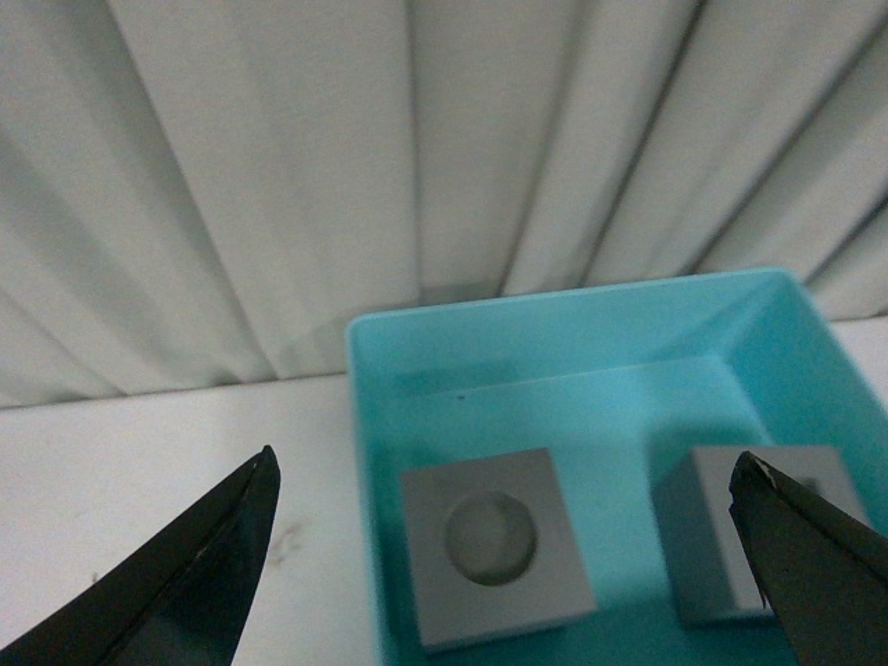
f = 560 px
Prompt: I want to know the distance between the gripper fingertips and the blue box at x=618, y=378. I need it in millimeters. Format: JSON
Response: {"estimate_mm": 361}

